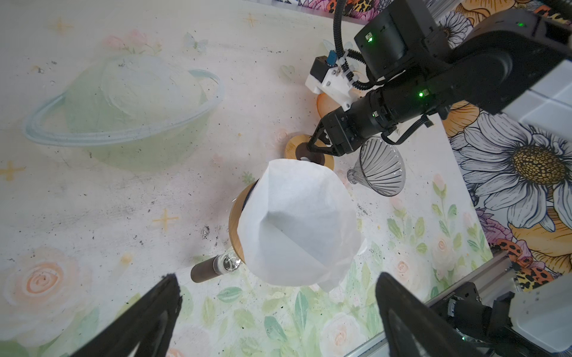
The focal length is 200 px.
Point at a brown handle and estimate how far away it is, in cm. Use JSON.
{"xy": [203, 271], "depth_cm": 24.2}
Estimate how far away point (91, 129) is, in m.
0.292
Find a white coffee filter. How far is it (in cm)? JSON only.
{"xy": [297, 225], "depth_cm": 22.3}
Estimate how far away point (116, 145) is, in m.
0.299
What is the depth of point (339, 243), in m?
0.184
